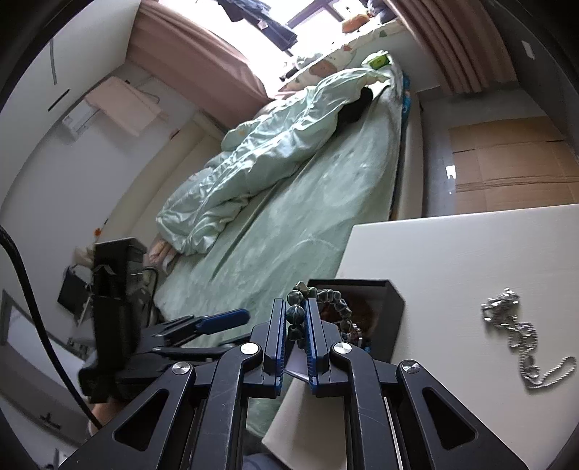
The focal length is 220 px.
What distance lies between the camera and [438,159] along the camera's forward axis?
0.839 meters

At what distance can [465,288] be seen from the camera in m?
0.177

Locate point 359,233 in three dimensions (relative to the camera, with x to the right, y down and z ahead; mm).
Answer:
(104, -24, 334)

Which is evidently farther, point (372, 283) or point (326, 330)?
point (372, 283)

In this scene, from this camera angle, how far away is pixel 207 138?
2.118m

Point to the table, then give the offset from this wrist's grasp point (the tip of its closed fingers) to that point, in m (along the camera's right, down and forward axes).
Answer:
(470, 246), offset (0.200, -0.040, 0.063)

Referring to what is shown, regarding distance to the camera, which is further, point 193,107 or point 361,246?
point 193,107

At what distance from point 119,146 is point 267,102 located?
149.3cm

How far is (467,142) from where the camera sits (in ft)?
2.410

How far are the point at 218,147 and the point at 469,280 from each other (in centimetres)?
251.4

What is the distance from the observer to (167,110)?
5.990 feet

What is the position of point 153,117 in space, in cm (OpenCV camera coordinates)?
(-140.9, -134.2, 164.6)

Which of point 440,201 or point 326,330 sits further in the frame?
point 440,201

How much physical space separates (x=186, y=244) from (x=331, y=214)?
89.5cm

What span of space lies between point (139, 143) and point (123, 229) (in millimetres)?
880

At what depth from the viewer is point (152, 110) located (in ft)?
5.298

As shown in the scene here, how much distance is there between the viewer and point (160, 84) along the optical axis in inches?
67.08

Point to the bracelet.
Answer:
[295,313]

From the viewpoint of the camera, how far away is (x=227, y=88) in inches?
61.16
